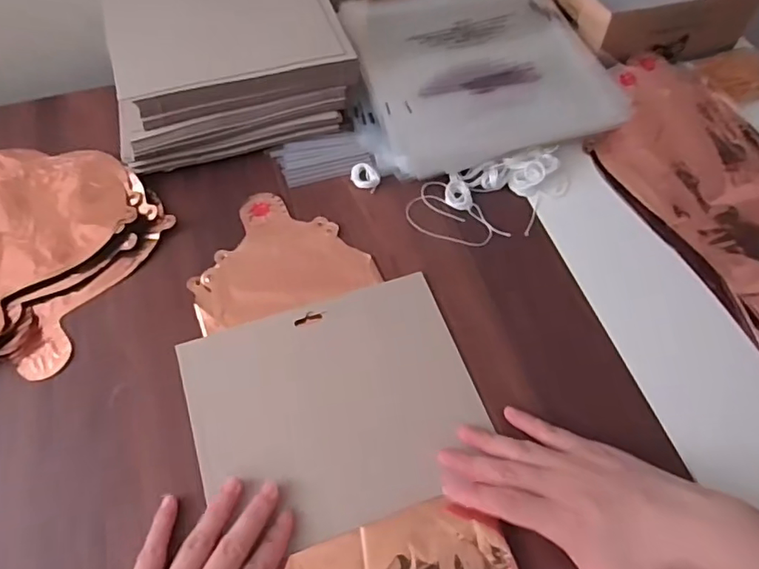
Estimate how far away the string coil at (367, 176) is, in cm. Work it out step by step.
Edges: (350, 170), (380, 181)
Physical size ≈ 2.9 cm
Size in the image = sqrt((380 - 350)^2 + (181 - 170)^2) = 32 px
Focal length ≈ 530 px
Distance from the camera = focal length * physical size / size in the image = 530 * 2.9 / 32 = 48.0 cm
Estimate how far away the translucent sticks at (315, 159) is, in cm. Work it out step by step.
Edges: (281, 171), (368, 150)
Physical size ≈ 8.3 cm
Size in the image = sqrt((368 - 281)^2 + (171 - 150)^2) = 89 px
Distance from the camera = focal length * physical size / size in the image = 530 * 8.3 / 89 = 49.4 cm
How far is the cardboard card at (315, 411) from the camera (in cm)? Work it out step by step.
Edges: (197, 459), (470, 375)
Physical size ≈ 20.7 cm
Size in the image = sqrt((470 - 197)^2 + (459 - 375)^2) = 286 px
Distance from the camera = focal length * physical size / size in the image = 530 * 20.7 / 286 = 38.4 cm
